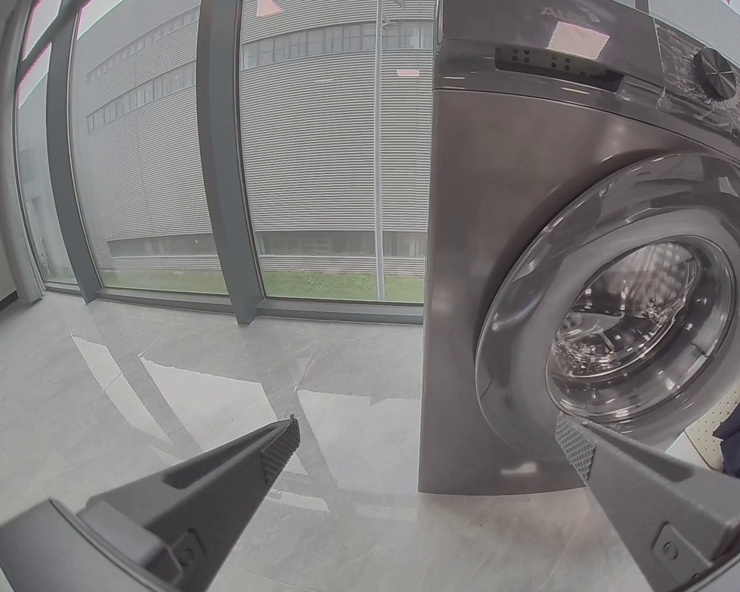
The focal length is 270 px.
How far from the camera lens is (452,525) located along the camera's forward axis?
0.46 metres

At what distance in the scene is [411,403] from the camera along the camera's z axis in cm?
77.7

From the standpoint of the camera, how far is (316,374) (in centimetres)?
91.6

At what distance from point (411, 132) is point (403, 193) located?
22.1 cm

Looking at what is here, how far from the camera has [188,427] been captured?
0.73 m

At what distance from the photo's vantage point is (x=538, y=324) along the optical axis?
24.3cm

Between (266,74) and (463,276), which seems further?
(266,74)

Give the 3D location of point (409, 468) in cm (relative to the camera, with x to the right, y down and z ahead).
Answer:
(8.1, 41.7, 59.7)

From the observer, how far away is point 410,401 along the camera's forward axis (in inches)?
30.89

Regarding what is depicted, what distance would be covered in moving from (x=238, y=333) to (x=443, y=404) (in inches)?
40.98

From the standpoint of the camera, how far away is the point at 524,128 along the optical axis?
184 mm

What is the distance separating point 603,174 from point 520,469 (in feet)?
1.68

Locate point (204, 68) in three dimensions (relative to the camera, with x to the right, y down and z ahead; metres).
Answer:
(-0.622, -0.776, 0.729)

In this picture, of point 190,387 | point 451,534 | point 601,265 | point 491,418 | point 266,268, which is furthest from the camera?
point 266,268

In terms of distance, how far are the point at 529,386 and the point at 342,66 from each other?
1068 mm

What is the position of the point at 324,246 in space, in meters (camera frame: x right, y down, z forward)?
(-0.188, -0.201, 1.122)

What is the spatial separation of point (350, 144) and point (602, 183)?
906mm

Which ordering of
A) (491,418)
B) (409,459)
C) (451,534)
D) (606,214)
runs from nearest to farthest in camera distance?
(606,214), (491,418), (451,534), (409,459)

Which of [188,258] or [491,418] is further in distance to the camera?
[188,258]

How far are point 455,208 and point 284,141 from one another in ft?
3.16

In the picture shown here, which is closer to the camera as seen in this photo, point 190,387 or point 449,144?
point 449,144

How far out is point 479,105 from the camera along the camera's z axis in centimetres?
18.6

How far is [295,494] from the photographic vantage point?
0.56m
